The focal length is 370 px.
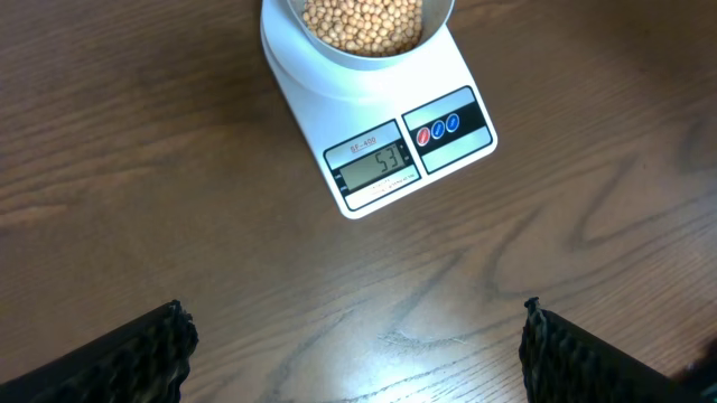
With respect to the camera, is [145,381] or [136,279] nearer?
[145,381]

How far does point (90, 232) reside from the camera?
29.1 centimetres

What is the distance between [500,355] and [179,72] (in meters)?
0.373

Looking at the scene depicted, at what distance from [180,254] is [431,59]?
0.265 metres

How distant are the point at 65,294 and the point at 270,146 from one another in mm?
200

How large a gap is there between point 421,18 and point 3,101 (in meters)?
0.341

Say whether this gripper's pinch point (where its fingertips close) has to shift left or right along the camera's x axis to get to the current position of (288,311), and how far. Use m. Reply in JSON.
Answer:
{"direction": "left", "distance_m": 0.061}

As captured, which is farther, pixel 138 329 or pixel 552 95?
pixel 552 95

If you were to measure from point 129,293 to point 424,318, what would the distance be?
245 mm

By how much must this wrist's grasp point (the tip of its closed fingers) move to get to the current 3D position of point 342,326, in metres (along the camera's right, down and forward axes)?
(-0.016, 0.072, 0.213)

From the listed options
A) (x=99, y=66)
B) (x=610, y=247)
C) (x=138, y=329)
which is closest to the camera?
(x=138, y=329)

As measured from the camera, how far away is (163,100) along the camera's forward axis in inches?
12.00

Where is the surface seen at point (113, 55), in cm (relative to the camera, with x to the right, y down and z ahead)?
(-20.9, -12.3, 30.3)

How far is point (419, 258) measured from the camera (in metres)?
0.320

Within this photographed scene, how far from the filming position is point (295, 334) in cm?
30.4

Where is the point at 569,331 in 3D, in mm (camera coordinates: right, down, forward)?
(47, 30, 82)

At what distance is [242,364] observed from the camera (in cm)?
29.7

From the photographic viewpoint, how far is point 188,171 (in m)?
0.303

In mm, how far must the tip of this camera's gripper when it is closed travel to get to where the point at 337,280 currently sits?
219

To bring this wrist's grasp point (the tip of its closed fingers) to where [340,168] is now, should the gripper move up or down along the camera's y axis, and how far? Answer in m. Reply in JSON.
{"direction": "up", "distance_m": 0.060}

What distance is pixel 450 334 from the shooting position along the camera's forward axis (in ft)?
1.045

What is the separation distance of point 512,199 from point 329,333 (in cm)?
20.2

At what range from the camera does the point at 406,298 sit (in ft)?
1.037

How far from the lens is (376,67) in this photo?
254 millimetres

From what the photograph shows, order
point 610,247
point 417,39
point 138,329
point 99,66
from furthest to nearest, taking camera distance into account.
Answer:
1. point 610,247
2. point 99,66
3. point 417,39
4. point 138,329

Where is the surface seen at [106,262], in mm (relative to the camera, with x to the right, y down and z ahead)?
(-206, 49, 291)

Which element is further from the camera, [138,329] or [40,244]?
[40,244]
